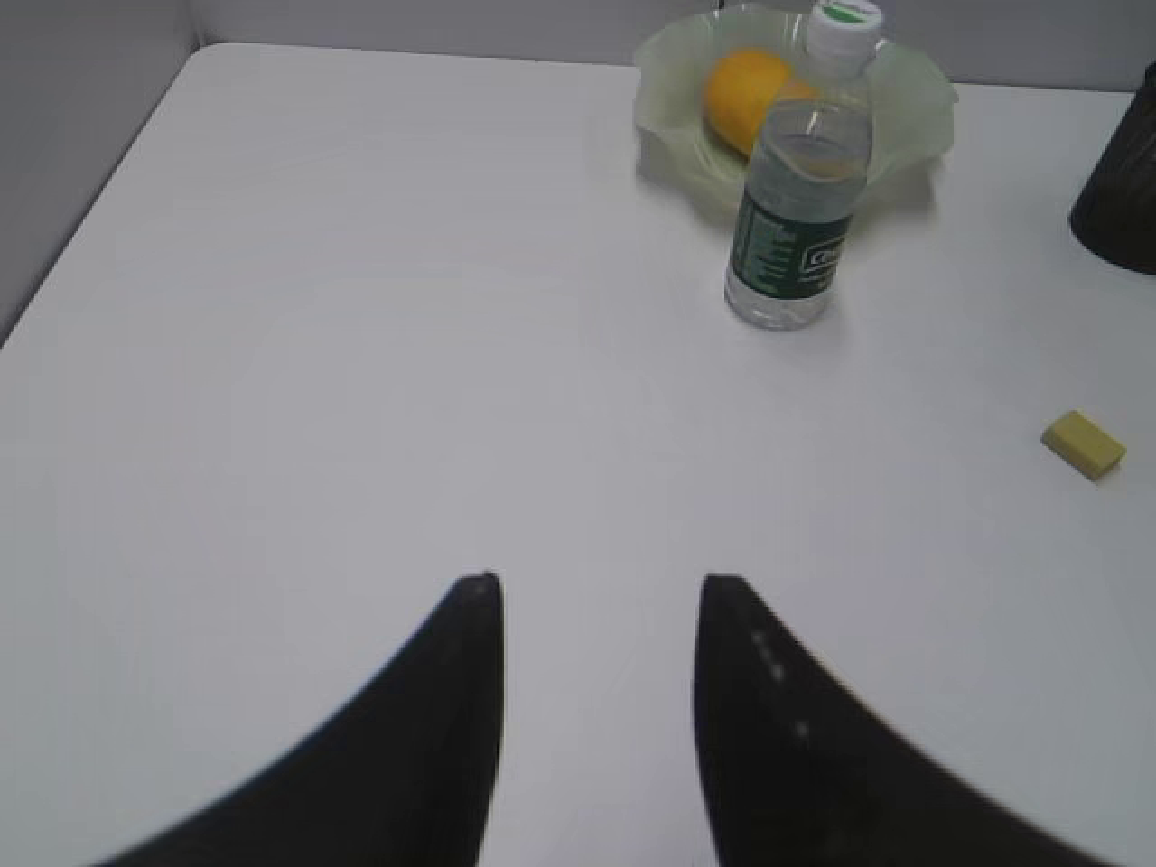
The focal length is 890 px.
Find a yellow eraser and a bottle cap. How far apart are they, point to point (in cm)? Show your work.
Yellow eraser: pixel (1073, 434), depth ~ 44.5 cm
Bottle cap: pixel (844, 27), depth ~ 38.5 cm
Gap in the image plane ~ 22.0 cm
Depth gap = 44.5 - 38.5 = 6.0 cm
Straight-line distance = sqrt(gap in the image plane**2 + depth gap**2) = sqrt(22.0**2 + 6.0**2) = 22.8 cm
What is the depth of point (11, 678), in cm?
35.4
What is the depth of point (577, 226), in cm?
56.1
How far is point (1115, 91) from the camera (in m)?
0.693
